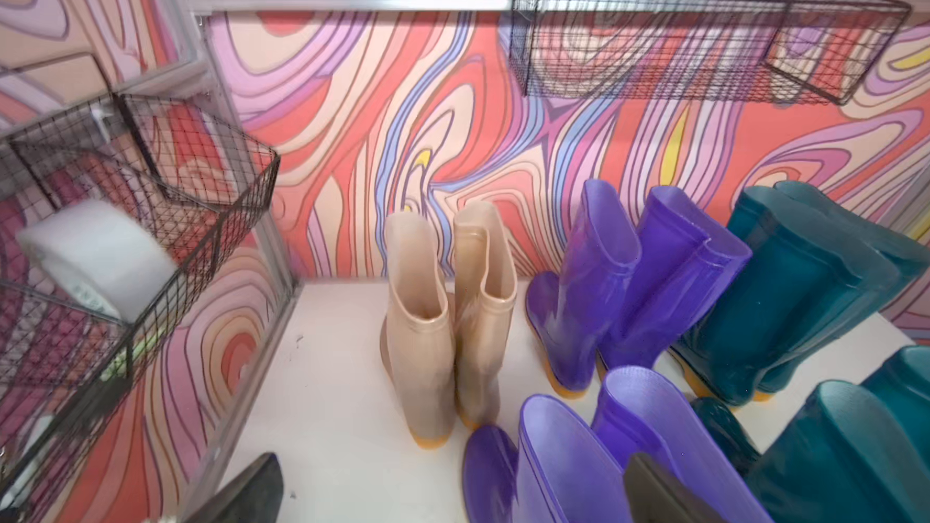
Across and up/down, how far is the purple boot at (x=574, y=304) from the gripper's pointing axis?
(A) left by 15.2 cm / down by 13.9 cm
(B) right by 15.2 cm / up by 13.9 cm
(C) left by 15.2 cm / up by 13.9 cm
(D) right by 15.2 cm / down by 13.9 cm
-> (D)
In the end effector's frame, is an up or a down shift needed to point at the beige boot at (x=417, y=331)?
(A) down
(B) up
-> (A)
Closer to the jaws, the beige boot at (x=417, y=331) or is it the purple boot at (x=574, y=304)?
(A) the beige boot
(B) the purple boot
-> (A)
